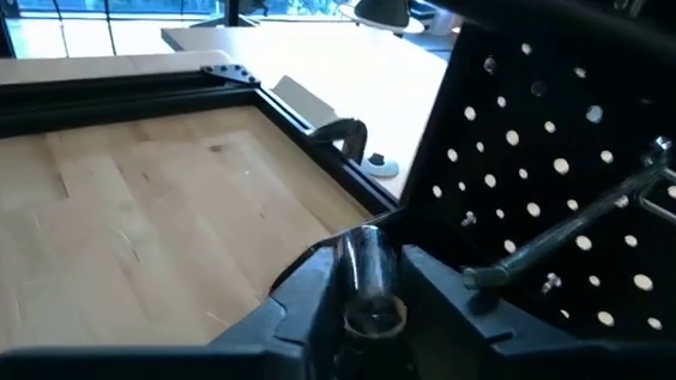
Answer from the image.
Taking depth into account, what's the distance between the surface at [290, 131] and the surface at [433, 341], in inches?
15.8 in
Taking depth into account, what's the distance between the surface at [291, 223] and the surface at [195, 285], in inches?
4.0 in
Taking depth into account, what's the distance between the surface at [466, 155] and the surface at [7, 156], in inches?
15.3 in
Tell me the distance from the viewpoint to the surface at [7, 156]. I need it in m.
0.342 m
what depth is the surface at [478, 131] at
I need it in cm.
18.5 cm
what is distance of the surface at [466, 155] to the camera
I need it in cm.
19.3 cm
